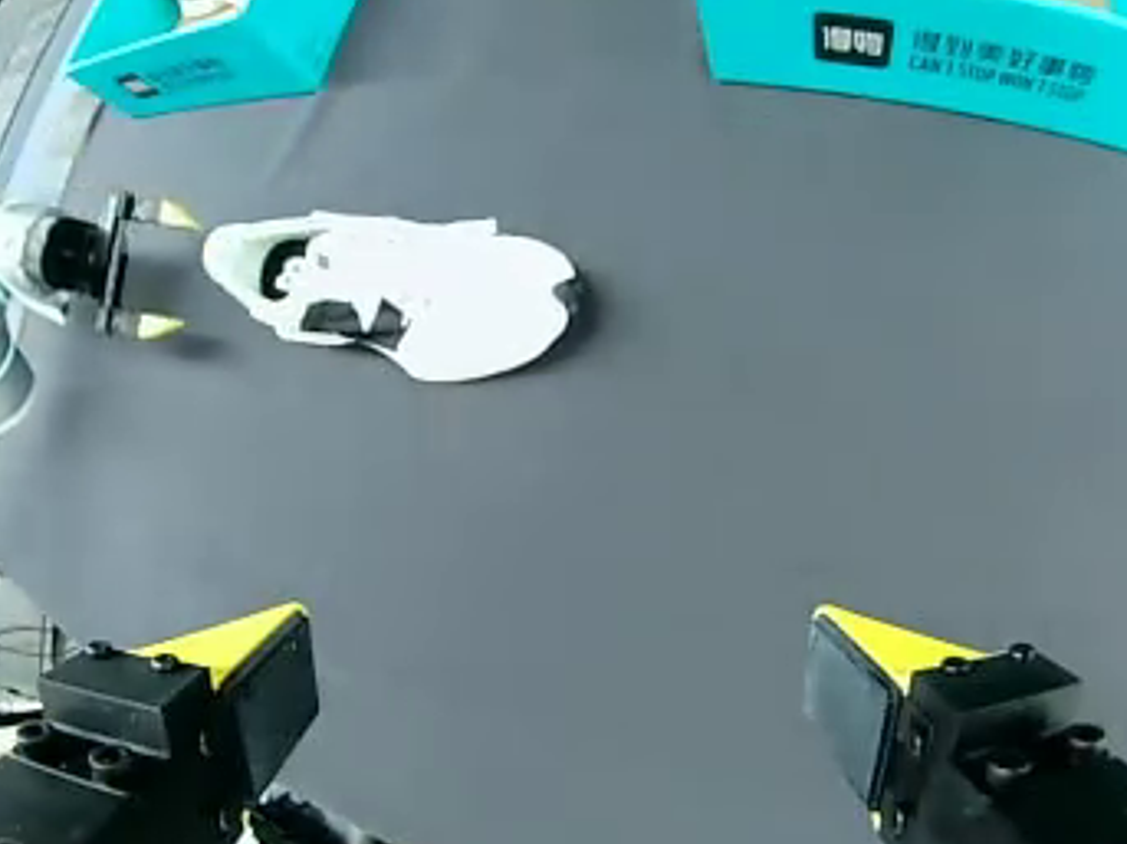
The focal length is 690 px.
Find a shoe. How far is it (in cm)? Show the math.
Pixel: (399, 293)
Edge pixels: (384, 357), (392, 219)
Size in the image = √((392 − 384)² + (357 − 219)²) = 138 px
Physical size ≈ 10.1 cm
Depth = focal length × physical size / size in the image = 690 × 10.1 / 138 = 50.5 cm
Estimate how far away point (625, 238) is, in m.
0.504
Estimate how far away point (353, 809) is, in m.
0.472
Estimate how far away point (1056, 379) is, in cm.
38.7
